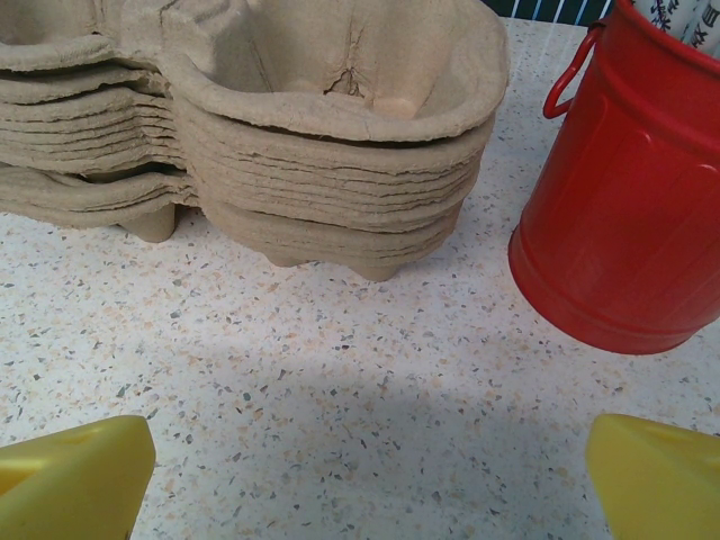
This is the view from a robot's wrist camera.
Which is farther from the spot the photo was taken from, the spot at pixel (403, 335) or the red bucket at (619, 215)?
the spot at pixel (403, 335)
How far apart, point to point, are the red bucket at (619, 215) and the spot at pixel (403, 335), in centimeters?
about 9.2 cm
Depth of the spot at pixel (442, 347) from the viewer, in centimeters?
about 18.5 cm
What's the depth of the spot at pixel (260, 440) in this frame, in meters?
about 0.158 m
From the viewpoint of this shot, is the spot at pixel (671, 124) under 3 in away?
no
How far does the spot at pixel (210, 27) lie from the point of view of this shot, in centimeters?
about 13.8 cm
